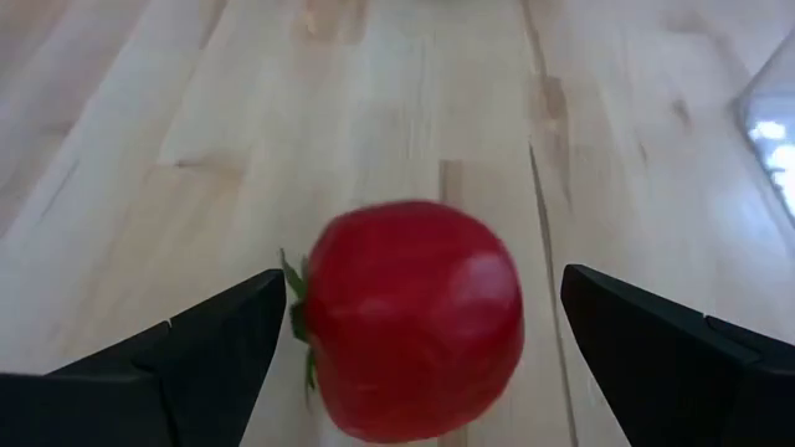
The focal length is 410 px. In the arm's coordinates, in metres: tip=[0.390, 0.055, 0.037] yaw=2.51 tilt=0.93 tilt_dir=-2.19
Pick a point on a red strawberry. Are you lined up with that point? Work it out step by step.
Red strawberry: at (410, 319)
Going straight down, the gripper lands at: (434, 289)
Error right in the picture ≈ -0.006 m
Error up in the picture ≈ -0.013 m
Picture right, in the arm's axes = (cos(yaw), sin(yaw)) = (cos(2.51), sin(2.51)) = (-0.807, 0.590)
Picture up, in the arm's axes = (-sin(yaw), cos(yaw)) = (-0.590, -0.807)
Move = error right × picture right + error up × picture up = -0.006 × (-0.807, 0.590) + (-0.013) × (-0.590, -0.807) = (0.013, 0.007) m
New position = tip + move = (0.390, 0.055) + (0.013, 0.007) = (0.403, 0.062) m
Distance to move = √(0.013² + 0.007²) = 0.015 m
Lined up (within 0.02 m)? 0.015 < 0.02, so yes
